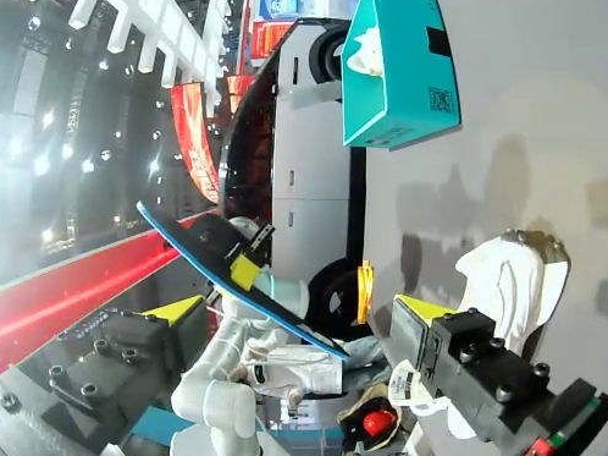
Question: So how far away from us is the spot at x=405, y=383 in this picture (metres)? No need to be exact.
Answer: about 0.23m

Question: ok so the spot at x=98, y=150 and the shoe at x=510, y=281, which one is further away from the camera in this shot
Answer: the spot at x=98, y=150

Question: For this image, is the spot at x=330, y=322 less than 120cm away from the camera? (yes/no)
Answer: no

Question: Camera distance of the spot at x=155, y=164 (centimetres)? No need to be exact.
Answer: about 578cm

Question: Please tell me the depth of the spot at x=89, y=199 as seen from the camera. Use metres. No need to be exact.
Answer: about 4.04m

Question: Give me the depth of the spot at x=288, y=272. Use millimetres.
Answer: about 2843mm

